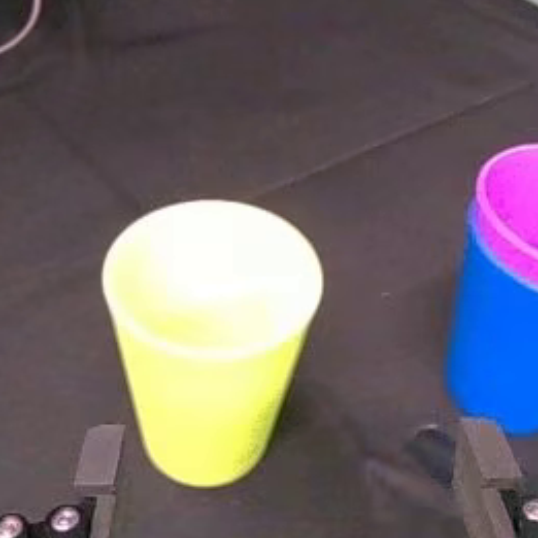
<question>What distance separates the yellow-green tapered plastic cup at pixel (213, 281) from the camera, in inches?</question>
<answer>10.6</answer>
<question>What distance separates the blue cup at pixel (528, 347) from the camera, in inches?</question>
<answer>10.2</answer>
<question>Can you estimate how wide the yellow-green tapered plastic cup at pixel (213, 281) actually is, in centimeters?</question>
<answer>5.7</answer>
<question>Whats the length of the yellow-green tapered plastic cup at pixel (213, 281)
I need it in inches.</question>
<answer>3.6</answer>
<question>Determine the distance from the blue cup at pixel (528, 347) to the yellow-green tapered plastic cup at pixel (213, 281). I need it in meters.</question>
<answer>0.104</answer>
